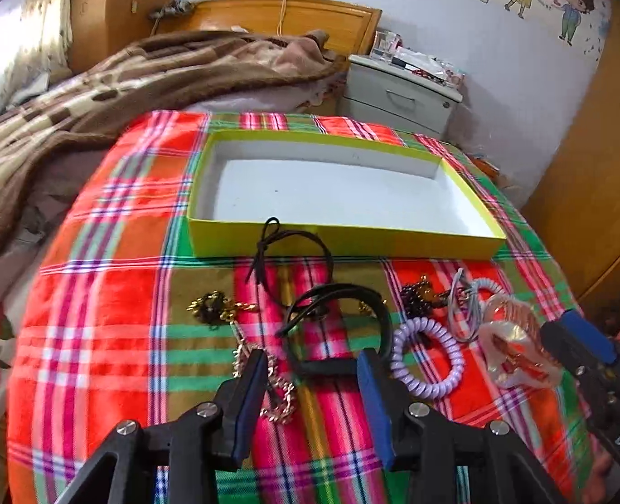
Tell me the distance between the camera and point (401, 140). (in mm) No need to be exact. Number only. 411
camera to the yellow-green box near (347, 240) distance pls
(in mm) No need to be exact. Number only. 192
Is the gold brooch near (214, 306) less than 74 mm from the camera? no
What's the depth of point (356, 280) in this frame in mm? No need to be exact. Number only. 193
What's the distance between the gold brooch near (214, 306) and the yellow-green box near (347, 240) in mm? No need to be exact. Number only. 98
